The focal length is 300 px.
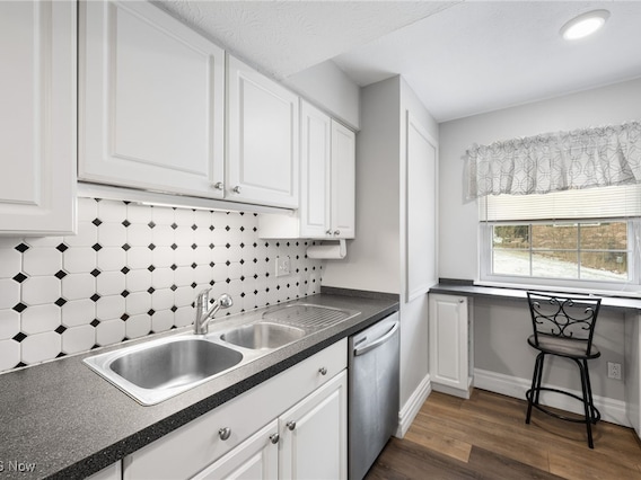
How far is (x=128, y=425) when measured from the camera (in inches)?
29.2

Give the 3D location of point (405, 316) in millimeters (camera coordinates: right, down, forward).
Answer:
(626, 558, 2181)

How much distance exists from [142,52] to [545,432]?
3.11 meters

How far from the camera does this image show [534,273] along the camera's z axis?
2.57 m

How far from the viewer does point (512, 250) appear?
2670 mm

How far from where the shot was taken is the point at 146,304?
1.40m

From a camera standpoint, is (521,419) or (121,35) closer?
(121,35)

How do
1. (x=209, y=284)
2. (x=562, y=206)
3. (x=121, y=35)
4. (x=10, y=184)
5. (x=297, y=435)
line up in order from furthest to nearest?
(x=562, y=206)
(x=209, y=284)
(x=297, y=435)
(x=121, y=35)
(x=10, y=184)

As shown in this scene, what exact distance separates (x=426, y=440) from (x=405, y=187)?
175 cm

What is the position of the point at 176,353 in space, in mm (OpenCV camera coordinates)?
(-630, 500, 1364)

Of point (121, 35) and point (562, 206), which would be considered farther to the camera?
point (562, 206)

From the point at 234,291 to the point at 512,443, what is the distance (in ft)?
6.76

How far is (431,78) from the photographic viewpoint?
220 cm

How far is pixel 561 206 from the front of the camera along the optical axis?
243cm

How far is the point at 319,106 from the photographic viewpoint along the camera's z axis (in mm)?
1907

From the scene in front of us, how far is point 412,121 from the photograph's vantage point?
2.31m

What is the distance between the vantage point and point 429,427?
214cm

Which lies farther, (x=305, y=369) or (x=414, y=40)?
(x=414, y=40)

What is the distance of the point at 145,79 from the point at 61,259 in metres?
0.72

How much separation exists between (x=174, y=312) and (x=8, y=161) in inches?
35.6

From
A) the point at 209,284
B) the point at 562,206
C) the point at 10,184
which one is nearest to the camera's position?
the point at 10,184

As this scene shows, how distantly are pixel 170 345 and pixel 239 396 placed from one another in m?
0.54

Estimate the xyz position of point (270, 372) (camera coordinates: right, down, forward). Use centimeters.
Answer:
(-17, 46, 106)
